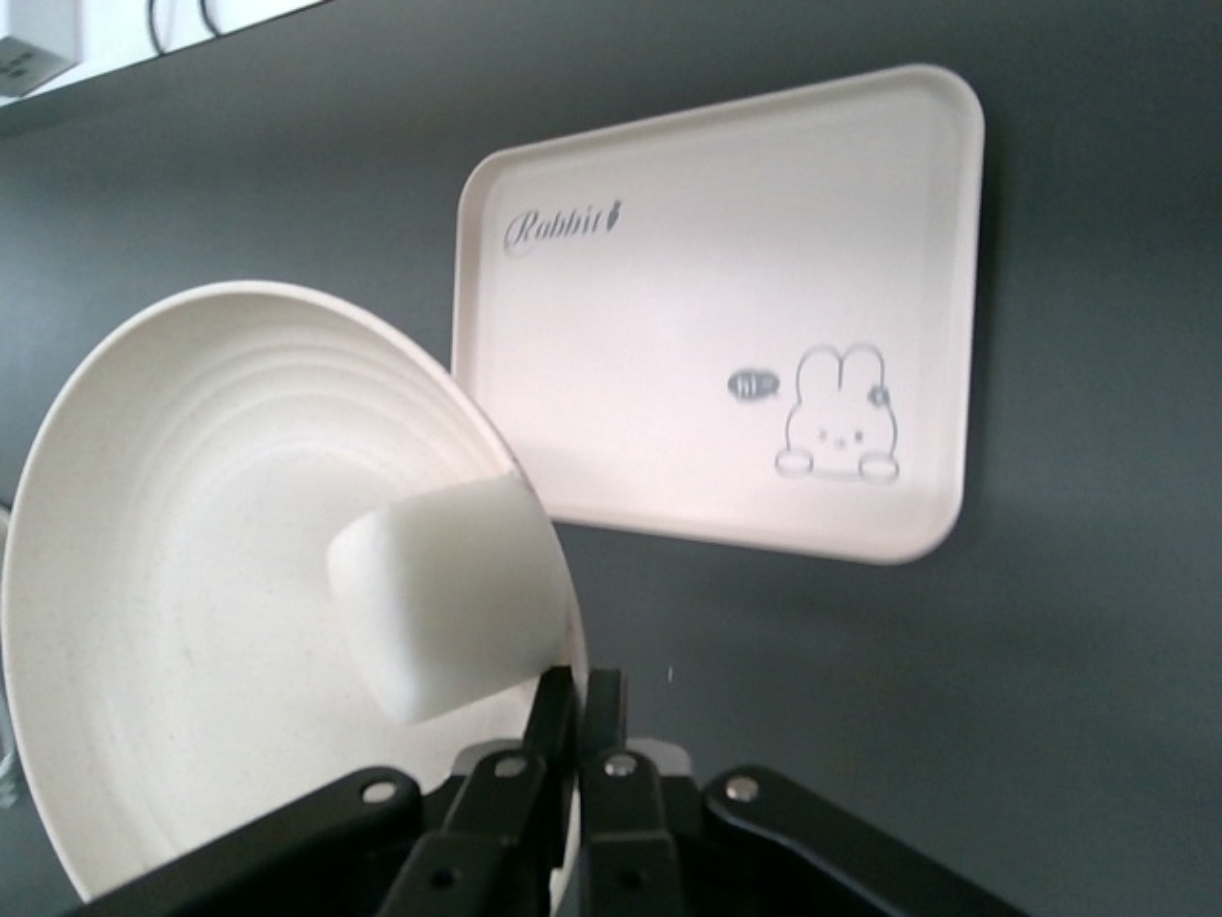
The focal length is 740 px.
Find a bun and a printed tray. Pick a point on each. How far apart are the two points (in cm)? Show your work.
Bun: at (443, 597), depth: about 13.8 cm
Printed tray: at (728, 304), depth: about 38.7 cm
Gap in the image plane: about 14.1 cm
Depth gap = 38.7 - 13.8 = 24.9 cm
Distance = sqrt(gap in the image plane^2 + depth gap^2) = sqrt(14.1^2 + 24.9^2) = 28.6 cm
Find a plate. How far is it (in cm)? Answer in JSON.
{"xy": [172, 612], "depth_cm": 21.0}
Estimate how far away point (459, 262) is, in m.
0.476
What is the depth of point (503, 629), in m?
0.145
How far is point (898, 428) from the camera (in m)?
0.342
